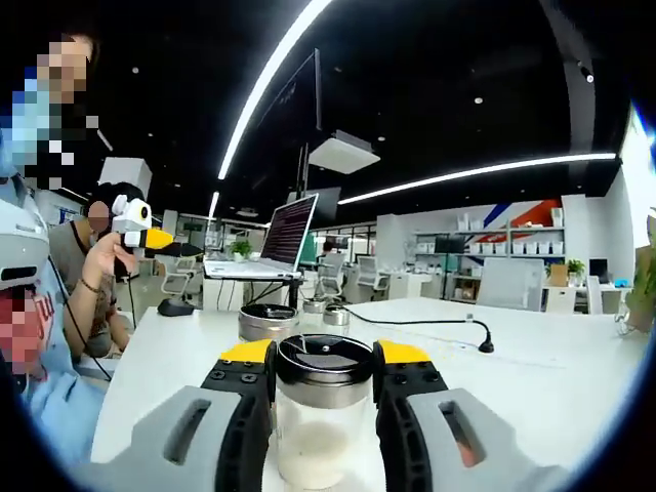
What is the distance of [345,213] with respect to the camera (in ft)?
19.147

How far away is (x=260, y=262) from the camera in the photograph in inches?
33.32

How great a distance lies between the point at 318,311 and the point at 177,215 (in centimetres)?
579.9

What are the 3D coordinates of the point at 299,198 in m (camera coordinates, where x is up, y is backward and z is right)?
(0.176, -0.802, -0.099)

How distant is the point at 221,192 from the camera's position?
4994mm

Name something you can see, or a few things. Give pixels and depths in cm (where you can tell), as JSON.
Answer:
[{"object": "wider jar", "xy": [269, 321], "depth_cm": 16.1}, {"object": "seasoning bottle", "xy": [320, 436]}, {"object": "white table", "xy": [534, 384]}]

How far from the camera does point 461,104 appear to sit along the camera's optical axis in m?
1.831

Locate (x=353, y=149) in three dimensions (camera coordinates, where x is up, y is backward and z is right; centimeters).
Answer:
(139.0, -290.6, 39.1)

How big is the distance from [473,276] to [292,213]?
4771mm

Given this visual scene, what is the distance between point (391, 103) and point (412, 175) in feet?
6.916

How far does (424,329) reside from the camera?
20.06 inches

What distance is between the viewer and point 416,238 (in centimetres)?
510.3

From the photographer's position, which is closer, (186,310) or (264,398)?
(264,398)

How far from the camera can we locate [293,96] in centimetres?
61.0

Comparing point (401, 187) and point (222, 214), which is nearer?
point (401, 187)

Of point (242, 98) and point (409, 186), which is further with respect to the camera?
point (409, 186)

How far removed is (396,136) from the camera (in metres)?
2.878

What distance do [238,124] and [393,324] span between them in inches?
108.35
